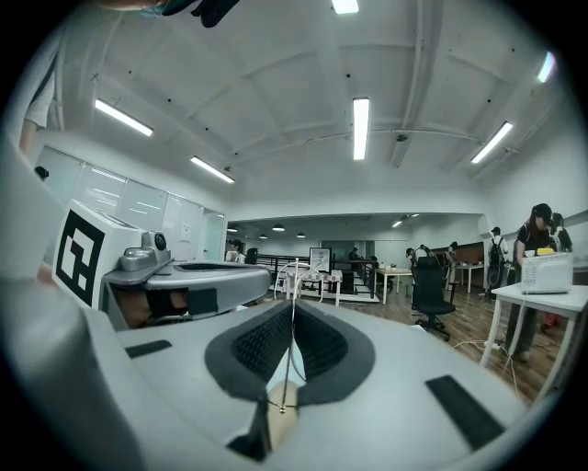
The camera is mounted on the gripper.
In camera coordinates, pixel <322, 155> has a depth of 3.18 m.
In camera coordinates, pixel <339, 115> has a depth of 2.03 m.
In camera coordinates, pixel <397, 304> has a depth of 2.43 m.
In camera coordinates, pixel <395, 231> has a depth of 4.74 m.
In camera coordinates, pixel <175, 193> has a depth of 2.80 m.
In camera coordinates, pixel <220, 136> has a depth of 2.61 m.
